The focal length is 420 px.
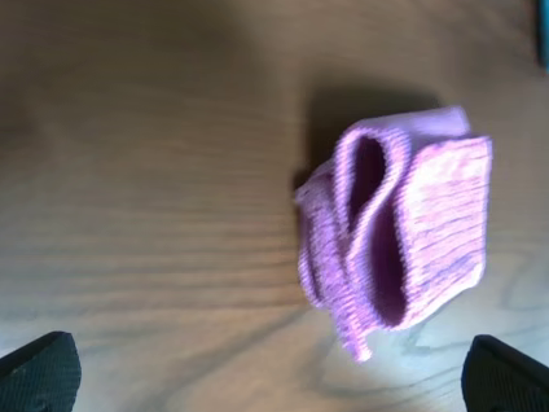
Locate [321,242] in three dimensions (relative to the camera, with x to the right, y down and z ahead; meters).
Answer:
(0.023, 0.018, 0.204)

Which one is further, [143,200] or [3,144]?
[143,200]

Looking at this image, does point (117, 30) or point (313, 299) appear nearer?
point (117, 30)

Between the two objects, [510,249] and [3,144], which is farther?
[510,249]

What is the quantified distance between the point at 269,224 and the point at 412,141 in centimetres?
8.0

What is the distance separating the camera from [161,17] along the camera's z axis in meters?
0.169

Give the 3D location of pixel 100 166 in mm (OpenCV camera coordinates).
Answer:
(-68, -15, 162)

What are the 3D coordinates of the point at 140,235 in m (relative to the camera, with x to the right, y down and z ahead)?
(-0.056, 0.012, 0.175)

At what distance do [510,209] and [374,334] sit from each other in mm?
194

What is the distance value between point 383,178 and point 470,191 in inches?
2.40

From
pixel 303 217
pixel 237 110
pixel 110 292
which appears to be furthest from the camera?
pixel 303 217

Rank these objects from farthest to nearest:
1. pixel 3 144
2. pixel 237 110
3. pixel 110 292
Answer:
pixel 237 110 > pixel 110 292 > pixel 3 144

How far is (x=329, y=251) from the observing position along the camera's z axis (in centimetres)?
20.0

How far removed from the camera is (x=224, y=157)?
195 millimetres

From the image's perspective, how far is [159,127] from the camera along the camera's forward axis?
175mm

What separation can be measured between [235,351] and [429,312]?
9.7cm

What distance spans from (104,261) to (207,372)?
7.8 cm

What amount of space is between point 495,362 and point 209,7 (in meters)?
0.168

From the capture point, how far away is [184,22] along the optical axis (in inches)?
6.90

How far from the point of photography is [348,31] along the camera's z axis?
23.3 centimetres

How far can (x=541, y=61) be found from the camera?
0.383m

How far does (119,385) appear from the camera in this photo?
17.8cm

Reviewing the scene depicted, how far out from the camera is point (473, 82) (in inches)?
12.46
